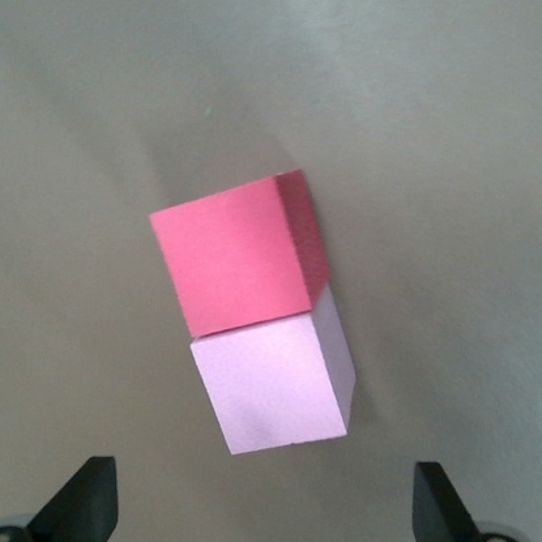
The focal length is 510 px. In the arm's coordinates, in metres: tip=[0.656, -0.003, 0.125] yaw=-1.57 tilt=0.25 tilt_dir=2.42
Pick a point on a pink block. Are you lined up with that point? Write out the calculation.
Pink block: pixel (274, 382)
Going straight down, the gripper lands at: (300, 391)
Gap right in the picture ≈ -0.012 m
Gap up in the picture ≈ 0.003 m
Picture right, in the arm's axes = (cos(yaw), sin(yaw)) = (cos(-1.57), sin(-1.57)) = (0.001, -1.000)
Picture up, in the arm's axes = (-sin(yaw), cos(yaw)) = (1.000, 0.001)
Move = gap right × picture right + gap up × picture up = -0.012 × (0.001, -1.000) + 0.003 × (1.000, 0.001) = (0.003, 0.012) m
New position = tip + move = (0.656, -0.003) + (0.003, 0.012) = (0.659, 0.009) m
Distance to move = √(0.003² + 0.012²) = 0.012 m
Lined up (within 0.02 m)? 0.012 < 0.02, so yes
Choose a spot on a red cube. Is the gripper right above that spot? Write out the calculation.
Red cube: pixel (231, 254)
Going straight down, the gripper lands at: (300, 391)
Gap right in the picture ≈ -0.029 m
Gap up in the picture ≈ 0.062 m
Picture right, in the arm's axes = (cos(yaw), sin(yaw)) = (cos(-1.57), sin(-1.57)) = (0.001, -1.000)
Picture up, in the arm's axes = (-sin(yaw), cos(yaw)) = (1.000, 0.001)
Move = gap right × picture right + gap up × picture up = -0.029 × (0.001, -1.000) + 0.062 × (1.000, 0.001) = (0.062, 0.029) m
New position = tip + move = (0.656, -0.003) + (0.062, 0.029) = (0.718, 0.026) m
Distance to move = √(0.062² + 0.029²) = 0.068 m
Lined up (within 0.02 m)? 0.068 ≥ 0.02, so no
